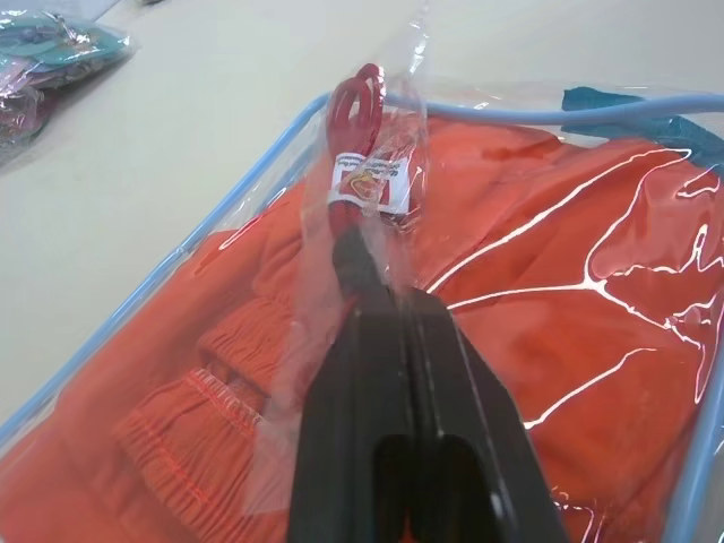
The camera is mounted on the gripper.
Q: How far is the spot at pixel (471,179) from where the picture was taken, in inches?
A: Maybe 5.7 in.
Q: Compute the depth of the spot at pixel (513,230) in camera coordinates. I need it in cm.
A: I'd say 12.3 cm.
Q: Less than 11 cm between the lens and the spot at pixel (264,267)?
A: No.
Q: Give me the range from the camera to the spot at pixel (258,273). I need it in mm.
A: Close to 155 mm.
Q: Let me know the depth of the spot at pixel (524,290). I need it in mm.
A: It's 111 mm away.
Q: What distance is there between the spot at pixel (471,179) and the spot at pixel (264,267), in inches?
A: It's about 3.0 in.
